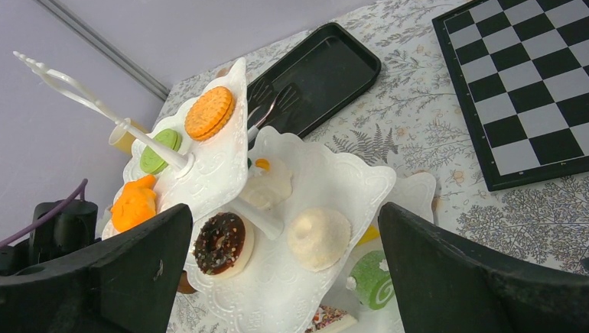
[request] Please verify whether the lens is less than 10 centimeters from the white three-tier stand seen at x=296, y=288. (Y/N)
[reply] N
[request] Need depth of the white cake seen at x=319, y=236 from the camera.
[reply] That's 26.4 centimeters.
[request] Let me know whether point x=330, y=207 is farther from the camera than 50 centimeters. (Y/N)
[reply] N
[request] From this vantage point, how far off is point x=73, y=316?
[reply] Maybe 6.5 centimeters.
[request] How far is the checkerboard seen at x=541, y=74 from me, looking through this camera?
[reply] Depth: 38.7 centimeters.
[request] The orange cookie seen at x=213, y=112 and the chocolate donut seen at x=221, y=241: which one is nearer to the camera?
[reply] The orange cookie sits closer.
